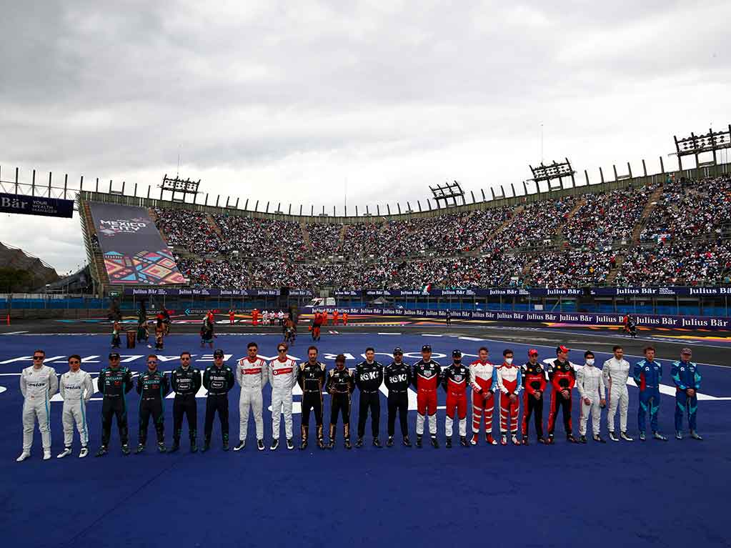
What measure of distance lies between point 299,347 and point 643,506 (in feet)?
62.1

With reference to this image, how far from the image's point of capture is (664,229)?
50161 mm

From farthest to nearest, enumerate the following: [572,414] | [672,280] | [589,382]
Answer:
[672,280] > [572,414] > [589,382]

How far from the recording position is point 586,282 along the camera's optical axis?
4729 cm

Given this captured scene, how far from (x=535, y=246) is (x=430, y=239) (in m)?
18.9

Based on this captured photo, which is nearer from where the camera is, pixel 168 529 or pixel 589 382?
pixel 168 529

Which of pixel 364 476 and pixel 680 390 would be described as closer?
pixel 364 476

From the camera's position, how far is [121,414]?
8.28m

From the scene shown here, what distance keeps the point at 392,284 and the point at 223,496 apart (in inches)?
2302

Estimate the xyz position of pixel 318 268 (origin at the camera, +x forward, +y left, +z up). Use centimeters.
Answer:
(7251, 774, 80)

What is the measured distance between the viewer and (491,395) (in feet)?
29.4

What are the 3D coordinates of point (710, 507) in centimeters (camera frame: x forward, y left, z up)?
(620, -485, -328)

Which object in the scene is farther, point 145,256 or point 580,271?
point 145,256

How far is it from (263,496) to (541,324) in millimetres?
37673

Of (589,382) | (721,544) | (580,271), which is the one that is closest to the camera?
(721,544)

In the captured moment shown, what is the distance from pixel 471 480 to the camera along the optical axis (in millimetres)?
7138

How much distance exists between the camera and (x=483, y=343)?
2612 centimetres

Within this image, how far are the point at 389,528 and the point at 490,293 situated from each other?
43651 mm

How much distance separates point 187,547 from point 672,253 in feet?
175

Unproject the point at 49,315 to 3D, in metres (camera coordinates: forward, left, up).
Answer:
(46.21, 33.04, -4.35)

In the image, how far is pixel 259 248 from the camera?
74.6 m

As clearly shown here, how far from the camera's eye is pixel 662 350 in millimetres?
22814

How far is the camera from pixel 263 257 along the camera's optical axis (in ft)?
238
